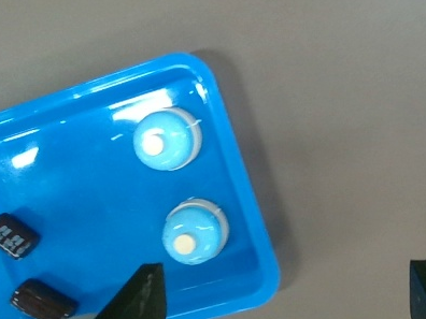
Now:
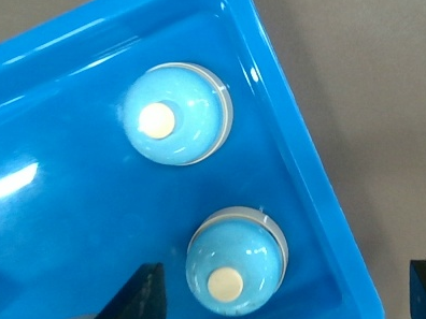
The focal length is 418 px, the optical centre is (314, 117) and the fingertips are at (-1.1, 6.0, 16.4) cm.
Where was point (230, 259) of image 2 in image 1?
[189, 230]
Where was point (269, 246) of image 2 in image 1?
[214, 226]
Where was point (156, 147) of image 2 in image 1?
[151, 160]
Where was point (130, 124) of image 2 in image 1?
[137, 144]
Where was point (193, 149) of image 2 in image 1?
[174, 162]
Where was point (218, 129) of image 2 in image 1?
[190, 150]
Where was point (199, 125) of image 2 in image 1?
[178, 147]
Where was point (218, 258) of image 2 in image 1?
[182, 229]
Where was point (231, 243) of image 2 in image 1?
[191, 221]
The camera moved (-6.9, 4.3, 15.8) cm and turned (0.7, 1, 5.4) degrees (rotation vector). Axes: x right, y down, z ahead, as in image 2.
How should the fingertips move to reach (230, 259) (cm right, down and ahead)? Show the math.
In image 1: (189, 230)
Lens distortion: small
With the camera's turn undone = (189, 230) rotated by (-0.7, -1, -5.4) degrees = (192, 248)
Shift in x = 192 - 230 = -38 px
Pixels from centre = 192 - 314 = -122 px
Depth = (focal length * move right - pixels from centre * move ahead) / shift = (418 * (-6.9) - (-122) * 15.8) / (-38) = (-2884.2 - (-1927.6)) / (-38) = -956.6 / (-38) = 25.2 cm
Right of the camera = (x - centre x) * depth / focal length = (230 - 314) * 25.2 / 418 = -5.1 cm
Down from the camera = (y - centre y) * depth / focal length = (259 - 117) * 25.2 / 418 = 8.6 cm
Offset = (right, down, depth) - fingertips = (-5.1, 8.6, 25.2) - (-1.1, 6.0, 16.4) = (-4.0, 2.6, 8.8) cm
Between the fingers? no
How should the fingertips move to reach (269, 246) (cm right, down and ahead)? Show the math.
In image 1: (214, 226)
Lens distortion: small
With the camera's turn undone = (214, 226) rotated by (-0.7, -1, -5.4) degrees = (217, 241)
Shift in x = 217 - 269 = -52 px
Pixels from centre = 217 - 314 = -97 px
Depth = (focal length * move right - pixels from centre * move ahead) / shift = (418 * (-6.9) - (-97) * 15.8) / (-52) = (-2884.2 - (-1532.6)) / (-52) = -1351.6 / (-52) = 26.0 cm
Right of the camera = (x - centre x) * depth / focal length = (269 - 314) * 26.0 / 418 = -2.8 cm
Down from the camera = (y - centre y) * depth / focal length = (246 - 117) * 26.0 / 418 = 8.0 cm
Offset = (right, down, depth) - fingertips = (-2.8, 8.0, 26.0) - (-1.1, 6.0, 16.4) = (-1.7, 2.0, 9.6) cm
Between the fingers? no
